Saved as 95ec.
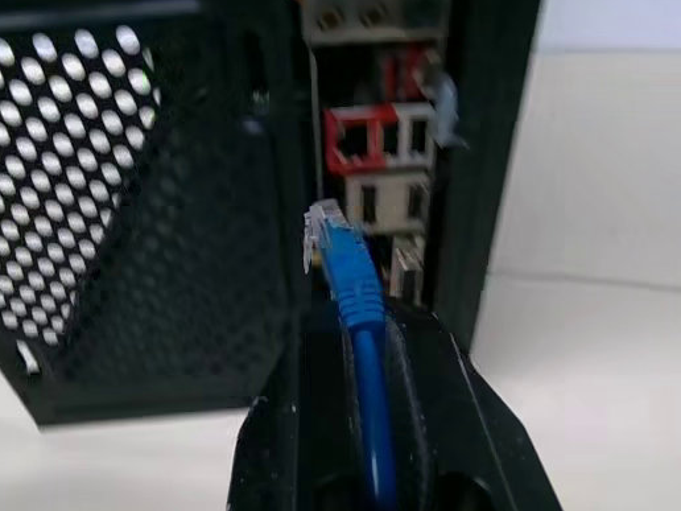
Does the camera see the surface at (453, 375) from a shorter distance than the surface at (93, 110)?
Yes
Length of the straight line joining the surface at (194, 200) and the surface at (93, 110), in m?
Roughly 0.039 m
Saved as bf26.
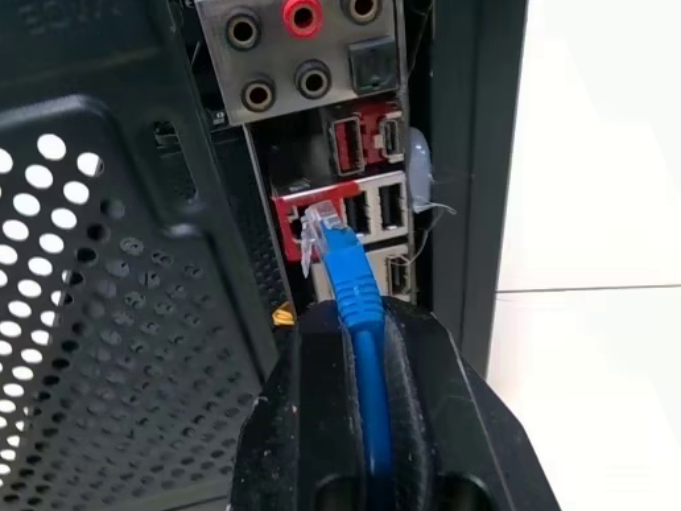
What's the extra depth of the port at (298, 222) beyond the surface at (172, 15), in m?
Roughly 0.034 m
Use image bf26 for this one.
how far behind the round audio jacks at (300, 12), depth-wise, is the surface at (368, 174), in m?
Roughly 0.026 m
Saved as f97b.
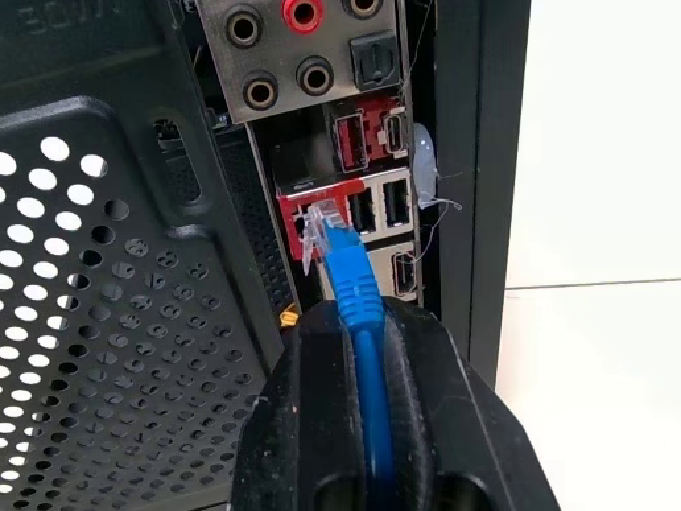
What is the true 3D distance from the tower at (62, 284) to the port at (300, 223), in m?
Roughly 0.057 m
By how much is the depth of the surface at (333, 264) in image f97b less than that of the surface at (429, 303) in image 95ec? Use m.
0.100 m
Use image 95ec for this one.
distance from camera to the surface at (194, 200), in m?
Roughly 0.163 m
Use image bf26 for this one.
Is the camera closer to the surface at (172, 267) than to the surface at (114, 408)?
Yes
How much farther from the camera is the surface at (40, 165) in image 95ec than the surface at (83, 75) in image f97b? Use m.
0.057 m
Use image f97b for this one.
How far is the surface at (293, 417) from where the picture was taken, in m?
Roughly 0.062 m
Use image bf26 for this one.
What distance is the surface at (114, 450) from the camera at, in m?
Roughly 0.162 m
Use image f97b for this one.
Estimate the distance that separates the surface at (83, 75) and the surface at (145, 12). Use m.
Roughly 0.017 m
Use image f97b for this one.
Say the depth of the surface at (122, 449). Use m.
Roughly 0.160 m
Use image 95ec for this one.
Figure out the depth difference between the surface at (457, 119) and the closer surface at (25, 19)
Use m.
Roughly 0.032 m
